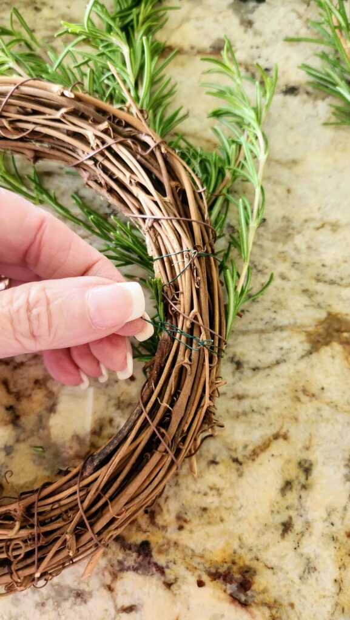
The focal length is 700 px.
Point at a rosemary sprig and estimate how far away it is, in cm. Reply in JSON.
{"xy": [242, 168], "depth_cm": 25.1}
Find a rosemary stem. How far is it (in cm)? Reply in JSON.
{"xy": [254, 211], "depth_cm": 22.7}
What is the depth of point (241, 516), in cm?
22.7
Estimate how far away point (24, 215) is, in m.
0.221
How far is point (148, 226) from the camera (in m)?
0.212
